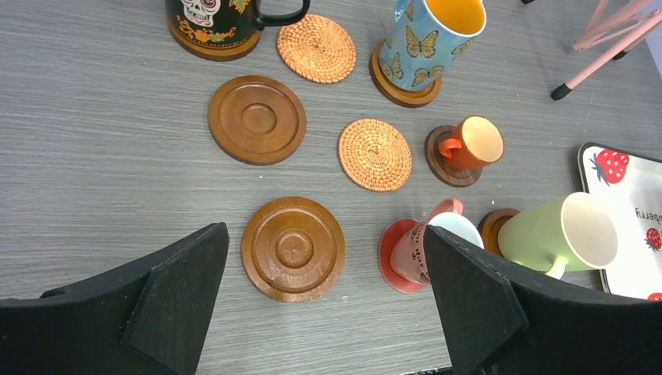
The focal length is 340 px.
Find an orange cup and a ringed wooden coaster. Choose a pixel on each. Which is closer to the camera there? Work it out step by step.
Orange cup: pixel (472, 148), depth ≈ 39.7 cm
Ringed wooden coaster: pixel (293, 244), depth ≈ 35.3 cm
Depths: 35.3 < 39.7
Closer: ringed wooden coaster
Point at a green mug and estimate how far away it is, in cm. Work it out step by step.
Position in the image: (557, 238)
Edges: (546, 201), (567, 270)
Apparent size = √((567 − 546)² + (270 − 201)²) = 72 px
Actual size ≈ 7.4 cm
Depth = focal length × actual size ÷ apparent size = 340 × 7.4 ÷ 72 = 34.9 cm
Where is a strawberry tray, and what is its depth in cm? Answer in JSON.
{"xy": [621, 175], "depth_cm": 55.7}
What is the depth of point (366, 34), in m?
0.483
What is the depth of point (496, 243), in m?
0.430
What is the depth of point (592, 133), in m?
0.576
